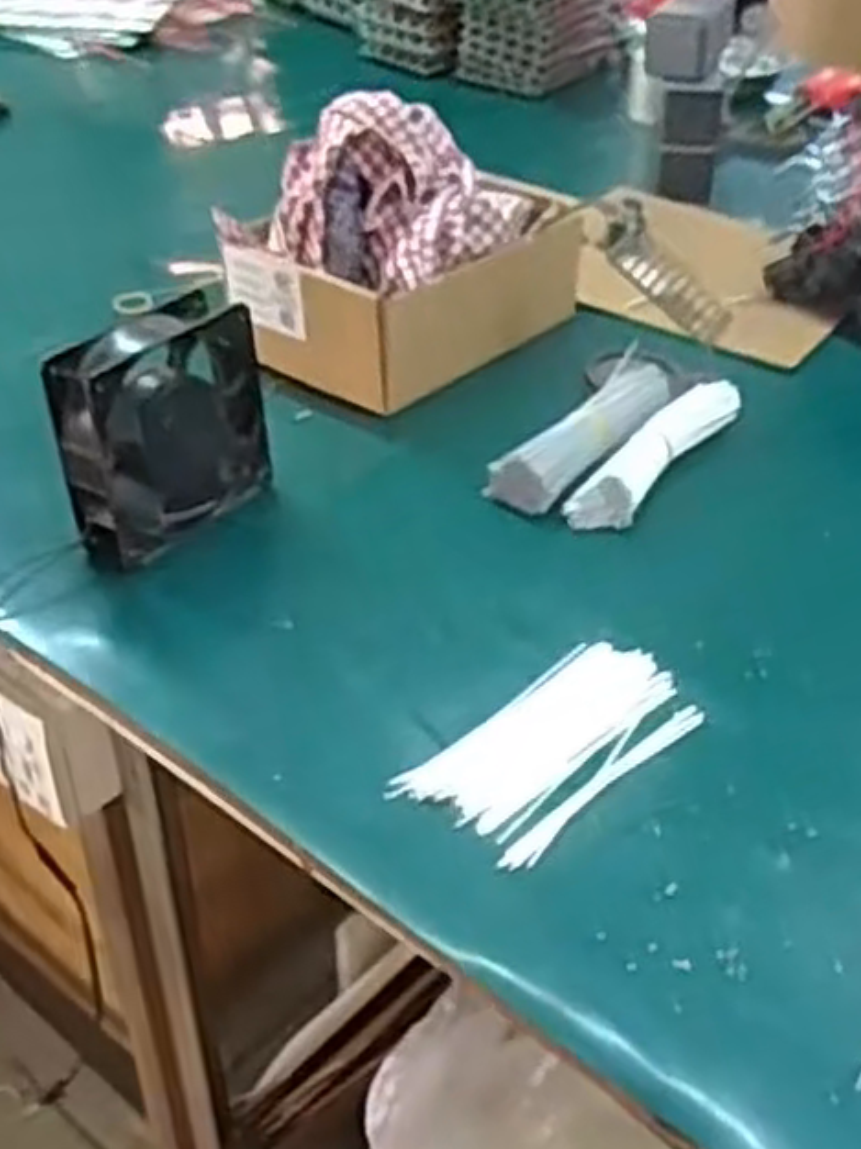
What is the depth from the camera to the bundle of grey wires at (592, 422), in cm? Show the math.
Opposite edges: (496, 505), (665, 365)
Physical span across the view ≈ 13.9 cm
Span in the image = √((665 - 496)² + (505 - 365)²) = 219 px
Focal length ≈ 1300 px
Depth = focal length × physical span / span in the image = 1300 × 13.9 / 219 = 82.5 cm
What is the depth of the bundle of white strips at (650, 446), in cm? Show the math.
Opposite edges: (577, 531), (727, 380)
Physical span across the view ≈ 13.4 cm
Span in the image = √((727 - 577)² + (531 - 380)²) = 213 px
Depth = focal length × physical span / span in the image = 1300 × 13.4 / 213 = 81.8 cm
